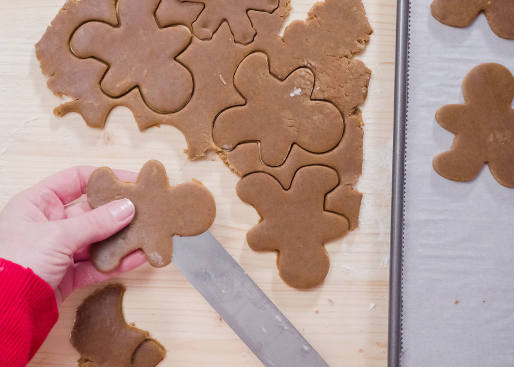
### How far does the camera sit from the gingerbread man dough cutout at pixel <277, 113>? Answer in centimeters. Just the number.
39.2

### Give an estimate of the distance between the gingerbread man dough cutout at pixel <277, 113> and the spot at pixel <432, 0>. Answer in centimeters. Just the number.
14.1

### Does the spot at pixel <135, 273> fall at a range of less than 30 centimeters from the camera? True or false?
false

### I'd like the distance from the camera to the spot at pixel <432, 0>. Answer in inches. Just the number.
15.8

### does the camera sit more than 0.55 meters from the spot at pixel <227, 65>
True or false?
false

